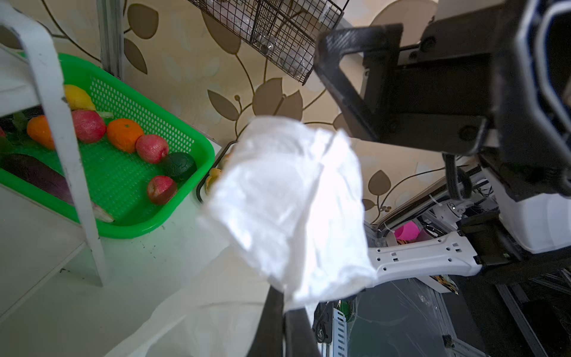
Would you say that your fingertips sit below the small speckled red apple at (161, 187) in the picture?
Yes.
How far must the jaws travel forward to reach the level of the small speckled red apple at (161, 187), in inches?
11.0 inches.
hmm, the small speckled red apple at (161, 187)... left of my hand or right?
Left.
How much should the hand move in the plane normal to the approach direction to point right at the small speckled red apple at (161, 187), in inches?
Left: 9.3 inches and down: 4.0 inches.
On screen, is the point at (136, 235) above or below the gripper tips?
Above.
